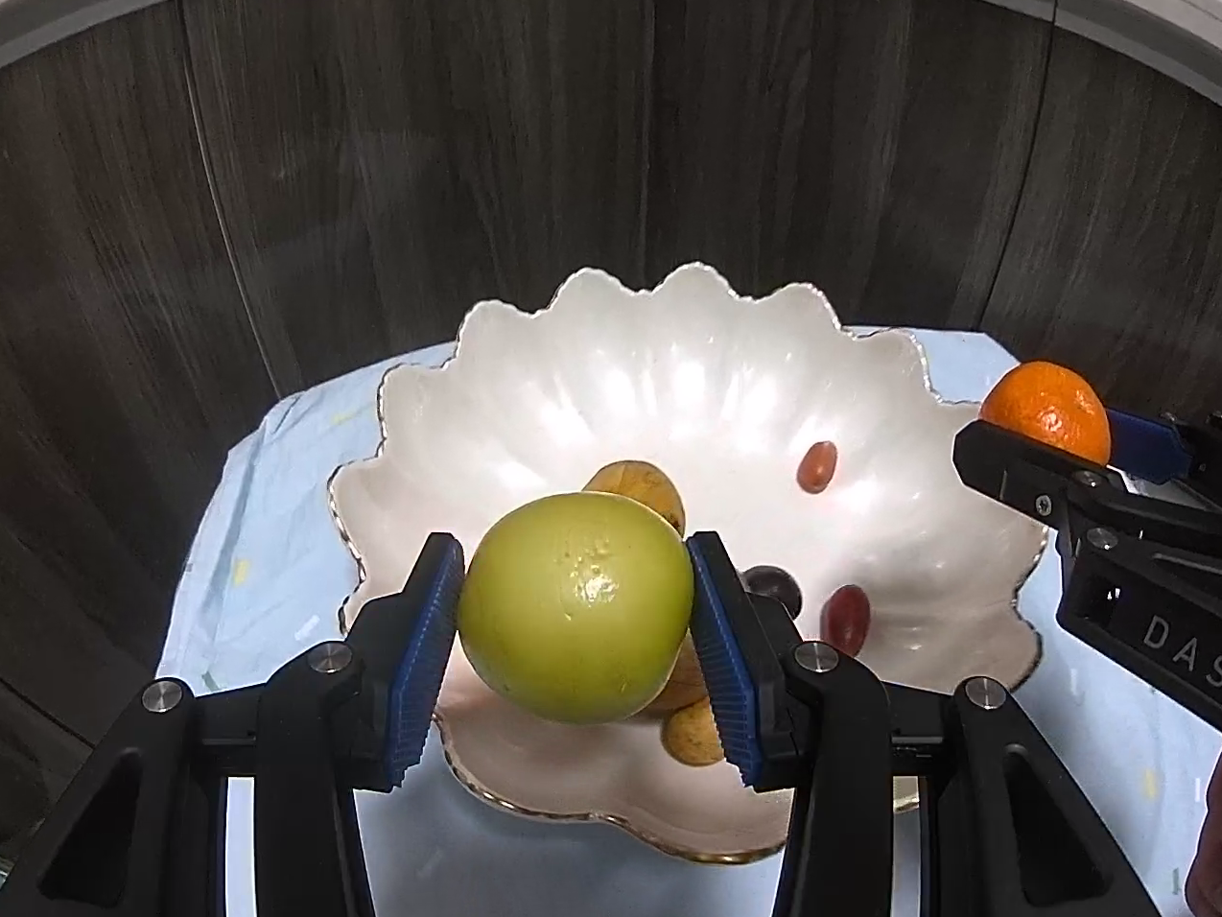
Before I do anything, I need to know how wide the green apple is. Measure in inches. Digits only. 1.6
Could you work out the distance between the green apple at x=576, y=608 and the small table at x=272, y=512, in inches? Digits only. 9.3
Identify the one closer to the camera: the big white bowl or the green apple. green apple
